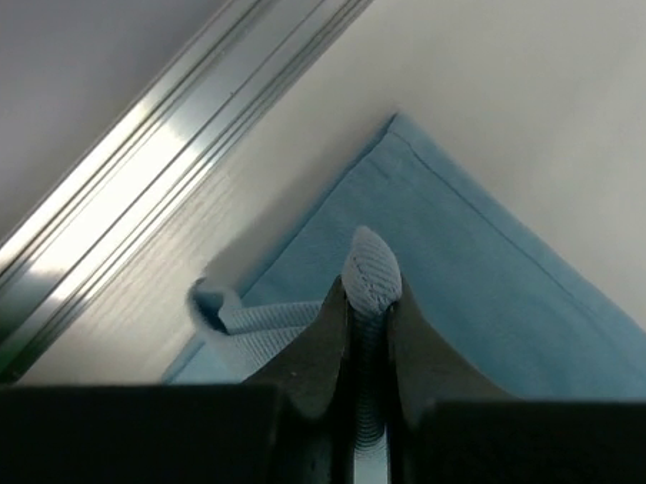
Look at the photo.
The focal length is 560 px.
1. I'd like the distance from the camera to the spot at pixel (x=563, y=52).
About 317 millimetres
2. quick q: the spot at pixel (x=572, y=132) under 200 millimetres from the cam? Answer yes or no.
No
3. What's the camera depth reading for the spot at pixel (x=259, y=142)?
About 305 millimetres
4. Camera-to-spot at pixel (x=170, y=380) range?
About 325 millimetres
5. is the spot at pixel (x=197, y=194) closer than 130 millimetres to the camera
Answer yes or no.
No
